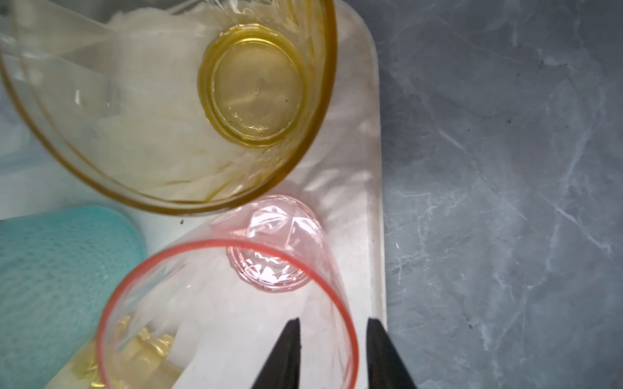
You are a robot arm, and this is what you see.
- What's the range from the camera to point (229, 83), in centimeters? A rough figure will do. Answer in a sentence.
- Point (229, 83) lies at roughly 15 centimeters from the camera.
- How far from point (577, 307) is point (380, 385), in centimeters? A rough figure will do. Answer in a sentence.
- The real-world distance between point (380, 385) and point (577, 307) is approximately 22 centimeters.
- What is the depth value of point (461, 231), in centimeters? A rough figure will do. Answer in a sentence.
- The camera sees point (461, 231) at a depth of 17 centimeters.
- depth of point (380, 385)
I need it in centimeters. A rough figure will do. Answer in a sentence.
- Seen from the camera, point (380, 385) lies at a depth of 7 centimeters.
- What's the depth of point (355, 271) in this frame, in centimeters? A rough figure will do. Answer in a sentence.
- By my estimate, point (355, 271) is 18 centimeters from the camera.
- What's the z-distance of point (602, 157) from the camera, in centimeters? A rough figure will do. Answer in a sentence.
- By my estimate, point (602, 157) is 16 centimeters from the camera.
